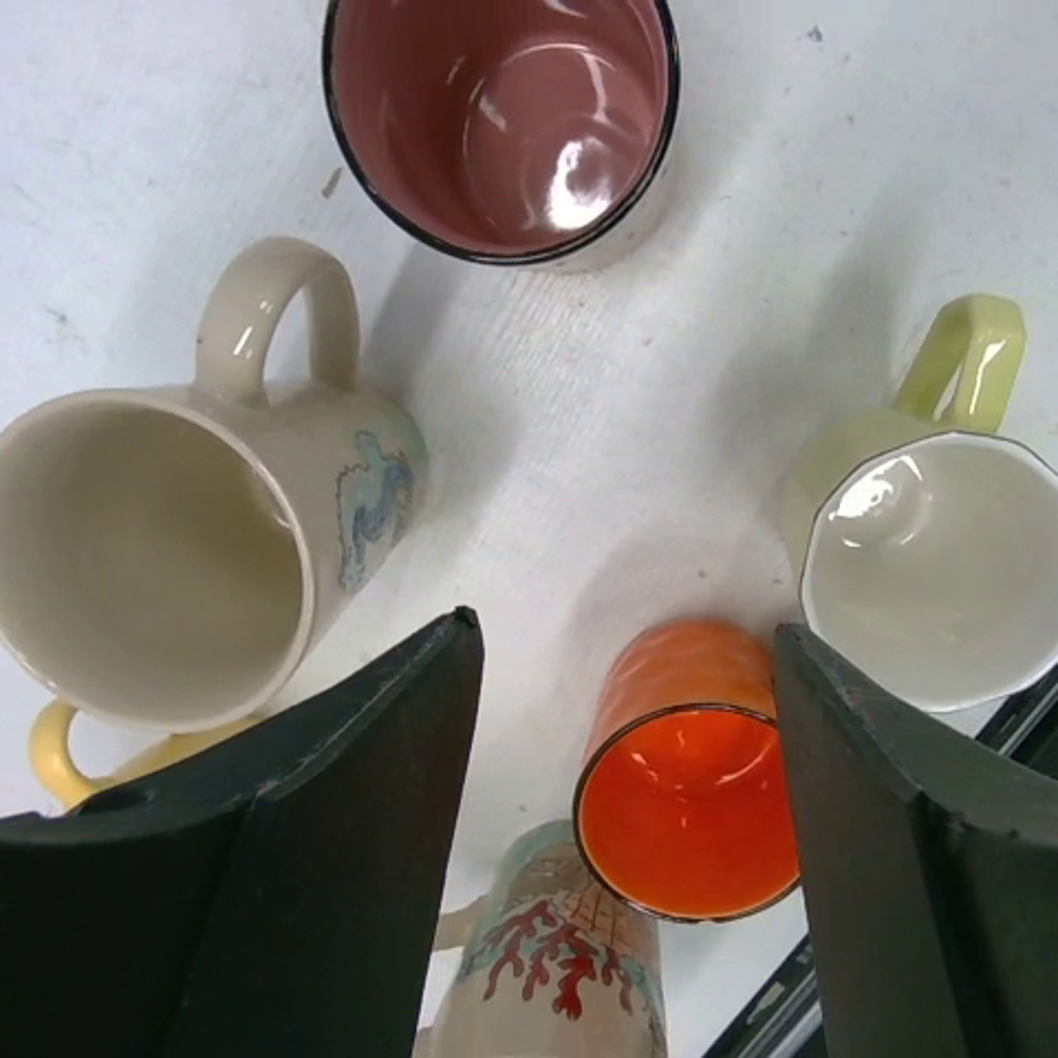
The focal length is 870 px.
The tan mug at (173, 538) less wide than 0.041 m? no
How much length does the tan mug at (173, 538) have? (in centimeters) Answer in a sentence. In real life, the tan mug at (173, 538) is about 14 cm long.
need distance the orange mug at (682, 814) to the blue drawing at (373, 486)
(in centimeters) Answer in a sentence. The actual distance between the orange mug at (682, 814) and the blue drawing at (373, 486) is close to 18 cm.
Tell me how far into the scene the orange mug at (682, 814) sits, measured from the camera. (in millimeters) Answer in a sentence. The distance between the lens and the orange mug at (682, 814) is 350 mm.
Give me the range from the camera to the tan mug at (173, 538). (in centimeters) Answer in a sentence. The tan mug at (173, 538) appears at a camera distance of 28 cm.
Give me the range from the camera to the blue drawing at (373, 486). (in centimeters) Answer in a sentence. The depth of the blue drawing at (373, 486) is 27 cm.
